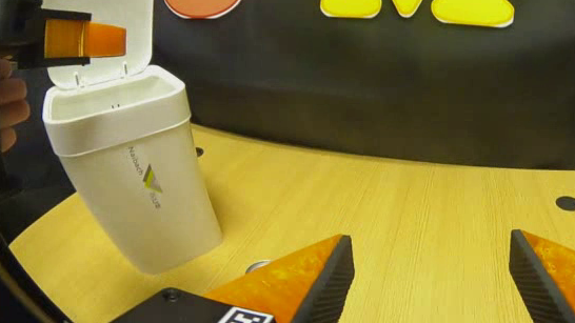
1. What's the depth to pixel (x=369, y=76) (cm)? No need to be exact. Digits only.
60
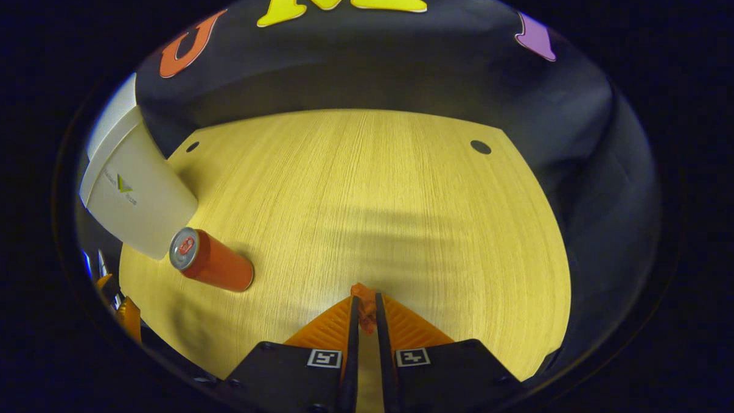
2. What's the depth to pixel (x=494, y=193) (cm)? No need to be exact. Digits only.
30
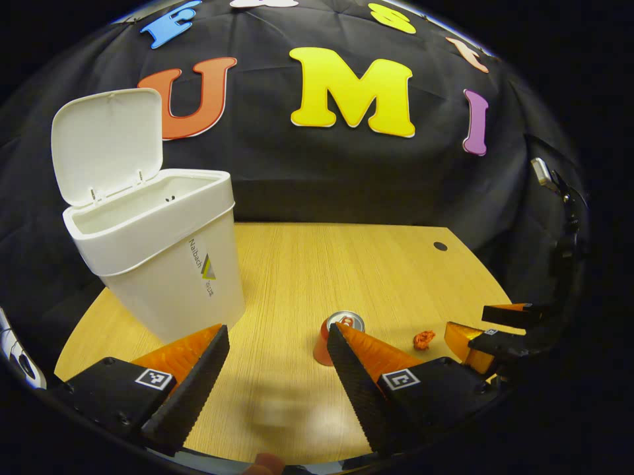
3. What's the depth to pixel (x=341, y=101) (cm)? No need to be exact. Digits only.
41
